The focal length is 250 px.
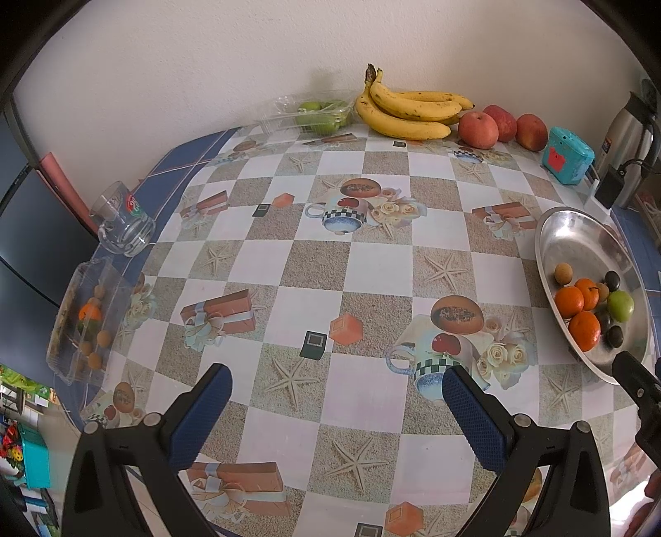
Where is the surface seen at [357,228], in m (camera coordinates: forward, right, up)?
(0.284, 0.026, 0.072)

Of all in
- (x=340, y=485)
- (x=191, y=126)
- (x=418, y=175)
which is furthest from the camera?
(x=191, y=126)

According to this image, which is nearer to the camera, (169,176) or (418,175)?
(418,175)

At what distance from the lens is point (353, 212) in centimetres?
29.6

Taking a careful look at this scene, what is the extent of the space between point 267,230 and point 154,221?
0.258 meters

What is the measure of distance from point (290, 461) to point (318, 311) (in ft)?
0.460

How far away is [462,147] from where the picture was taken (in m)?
0.345

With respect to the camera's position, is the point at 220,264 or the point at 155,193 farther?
the point at 155,193

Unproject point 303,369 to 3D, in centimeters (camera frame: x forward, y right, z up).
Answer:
(21.4, -2.8, -6.9)

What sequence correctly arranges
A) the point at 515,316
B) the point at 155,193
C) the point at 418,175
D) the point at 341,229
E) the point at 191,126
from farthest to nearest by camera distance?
the point at 191,126 → the point at 155,193 → the point at 418,175 → the point at 341,229 → the point at 515,316

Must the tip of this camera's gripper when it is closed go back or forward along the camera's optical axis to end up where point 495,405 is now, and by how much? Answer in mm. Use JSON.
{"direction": "back", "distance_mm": 59}

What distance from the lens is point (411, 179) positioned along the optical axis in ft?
1.024

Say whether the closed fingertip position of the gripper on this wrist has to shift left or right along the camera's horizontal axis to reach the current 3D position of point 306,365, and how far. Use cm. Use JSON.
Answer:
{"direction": "left", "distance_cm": 2.5}

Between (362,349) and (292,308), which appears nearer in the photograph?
(362,349)

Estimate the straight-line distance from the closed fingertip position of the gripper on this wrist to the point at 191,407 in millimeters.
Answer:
77

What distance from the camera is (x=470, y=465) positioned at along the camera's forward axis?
0.492ft

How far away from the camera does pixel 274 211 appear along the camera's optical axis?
31.8cm

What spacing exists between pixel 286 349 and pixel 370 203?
20.0cm

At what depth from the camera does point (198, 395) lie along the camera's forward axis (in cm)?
7.8

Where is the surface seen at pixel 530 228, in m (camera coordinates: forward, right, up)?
(0.250, 0.254, 0.081)

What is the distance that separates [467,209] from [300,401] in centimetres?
28.8

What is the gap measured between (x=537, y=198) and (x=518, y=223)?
8.5 cm

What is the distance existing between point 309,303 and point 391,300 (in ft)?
0.260

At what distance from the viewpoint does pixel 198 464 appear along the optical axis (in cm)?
17.6

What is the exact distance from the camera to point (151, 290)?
0.949 feet

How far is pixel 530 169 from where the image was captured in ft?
1.004

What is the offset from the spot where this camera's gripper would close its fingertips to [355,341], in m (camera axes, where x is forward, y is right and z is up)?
(0.089, 0.018, -0.010)
